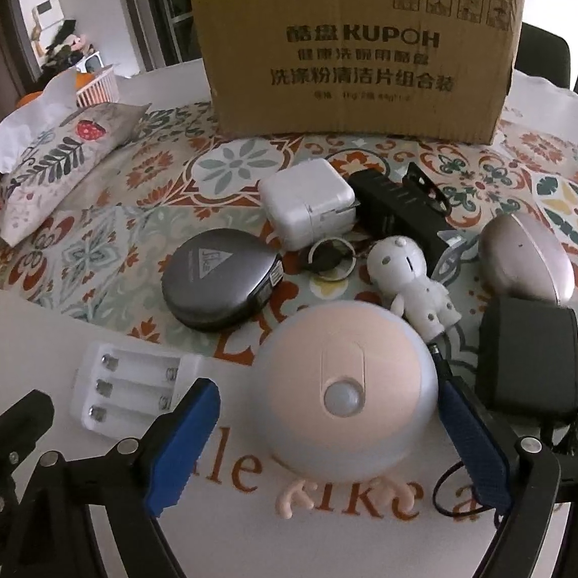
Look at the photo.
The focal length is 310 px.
Could you tell me the width of the white power adapter at <308, 206> in meters? Answer: 0.045
Estimate, in the real 3D scene, the distance from the white battery charger at <131, 389> to the white figurine keychain at <409, 282>. Report lengths in meters. Answer: 0.142
Please estimate how far the pink dome night light at <344, 383> lies from the white table at <349, 545>. Report lengths in meters. Answer: 0.070
Is the cardboard box at <359, 49> nearer the camera than the white battery charger at <131, 389>, or is it the reverse? Answer: white battery charger
